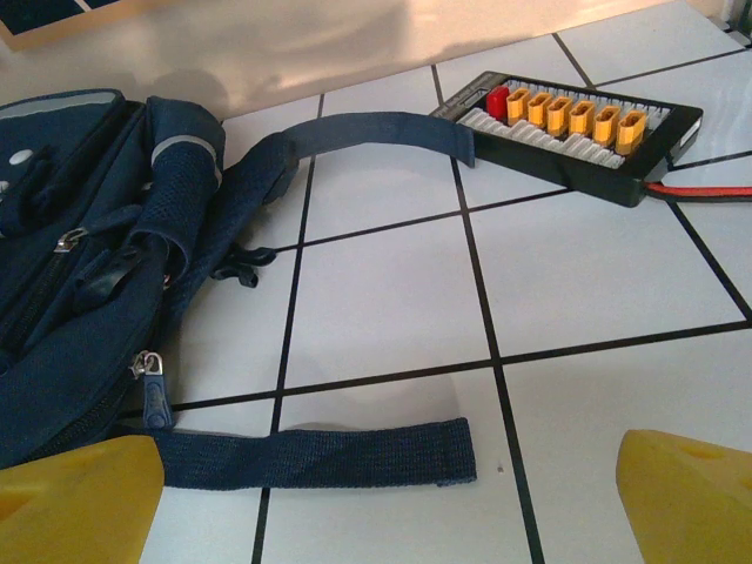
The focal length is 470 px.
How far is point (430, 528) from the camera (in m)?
0.16
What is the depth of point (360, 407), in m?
0.20
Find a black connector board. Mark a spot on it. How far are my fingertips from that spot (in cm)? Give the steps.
Where the fingertips would meet: pixel (385, 458), depth ≈ 9.3 cm
Black connector board: pixel (576, 129), depth ≈ 25.7 cm
Forward = object depth - fingertip depth = 25.7 - 9.3 = 16.4 cm
Right of the fingertips ≈ 11.0 cm
Down from the fingertips ≈ -12.2 cm
Total distance = √(forward² + right² + down²) = √(16.4² + 11.0² + (-12.2)²) = 23.2 cm
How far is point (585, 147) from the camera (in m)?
0.25
